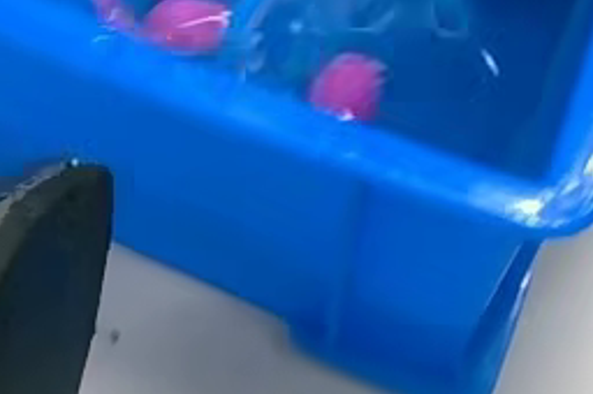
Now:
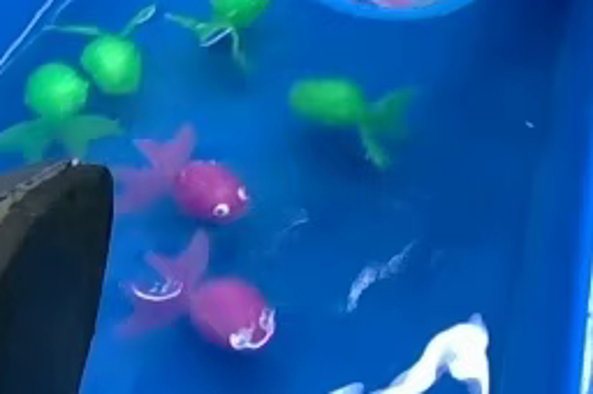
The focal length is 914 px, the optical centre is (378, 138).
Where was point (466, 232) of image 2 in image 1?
[503, 6]
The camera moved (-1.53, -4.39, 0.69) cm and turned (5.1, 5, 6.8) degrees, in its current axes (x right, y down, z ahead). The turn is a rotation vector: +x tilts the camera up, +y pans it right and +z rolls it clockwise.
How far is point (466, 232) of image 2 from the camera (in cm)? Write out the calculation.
In image 1: (503, 6)
Lens distortion: small
Corrected for the turn = (503, 6) rotated by (-5.1, -5, -6.8) degrees = (410, 80)
Parallax in y = 80 - 232 = -152 px
Pixels from centre = 80 - 138 = -58 px
Depth = (focal length · move down - pixels from centre · move ahead) / parallax = (914 · (-4.39) - (-58) · 0.69) / (-152) = (-4012.46 - (-40.02)) / (-152) = -3972.44 / (-152) = 26.1 cm
